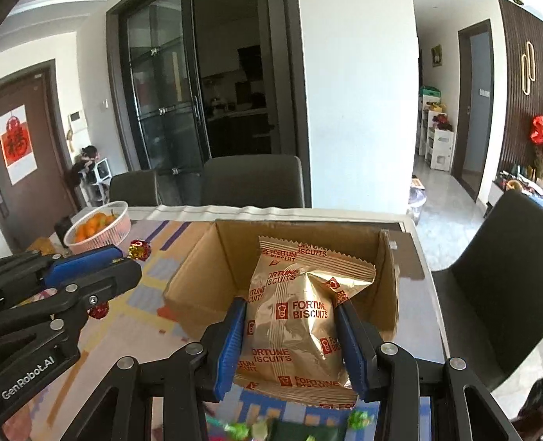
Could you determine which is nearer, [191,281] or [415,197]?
[191,281]

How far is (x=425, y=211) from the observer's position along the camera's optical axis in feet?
6.364

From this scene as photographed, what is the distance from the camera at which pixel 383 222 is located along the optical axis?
22.01 inches

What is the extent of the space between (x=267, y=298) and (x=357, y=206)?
1420mm

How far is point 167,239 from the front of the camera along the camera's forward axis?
24.14 inches

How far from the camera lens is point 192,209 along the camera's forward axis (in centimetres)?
75.4

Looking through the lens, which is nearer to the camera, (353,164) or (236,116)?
(353,164)

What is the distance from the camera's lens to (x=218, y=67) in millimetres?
3126

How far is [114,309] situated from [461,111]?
3737 millimetres

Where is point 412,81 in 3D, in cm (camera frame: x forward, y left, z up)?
(94.2, -70.7, 74.1)

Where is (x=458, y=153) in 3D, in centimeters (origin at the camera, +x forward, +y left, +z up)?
(249.7, -254.2, 99.7)

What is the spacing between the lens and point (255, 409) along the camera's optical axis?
23.6cm

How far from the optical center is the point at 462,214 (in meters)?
1.829

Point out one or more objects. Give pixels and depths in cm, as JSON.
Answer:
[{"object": "cardboard box", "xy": [235, 258], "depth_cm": 36.9}]

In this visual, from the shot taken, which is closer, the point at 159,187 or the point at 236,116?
the point at 159,187

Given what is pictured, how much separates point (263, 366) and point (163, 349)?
1.069 feet

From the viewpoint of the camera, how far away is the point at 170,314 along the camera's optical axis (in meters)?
0.390

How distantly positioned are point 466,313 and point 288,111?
54.52 inches
